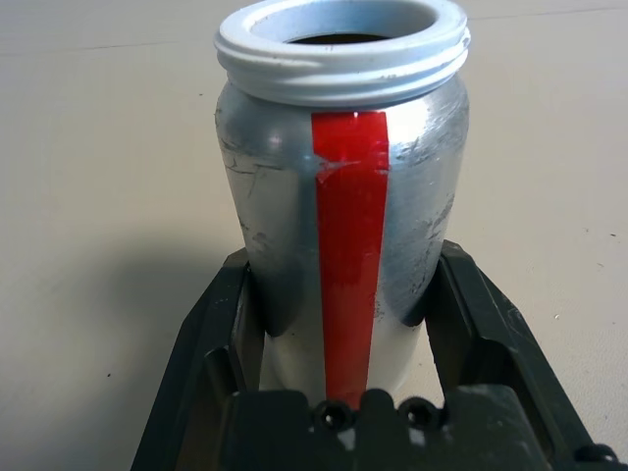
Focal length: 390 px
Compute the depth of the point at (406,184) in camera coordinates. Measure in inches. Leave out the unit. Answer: 3
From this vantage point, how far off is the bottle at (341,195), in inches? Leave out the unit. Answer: 3
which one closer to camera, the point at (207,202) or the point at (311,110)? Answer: point at (311,110)
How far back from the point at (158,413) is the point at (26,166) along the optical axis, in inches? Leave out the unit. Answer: 5
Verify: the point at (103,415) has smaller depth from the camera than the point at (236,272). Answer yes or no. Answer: no
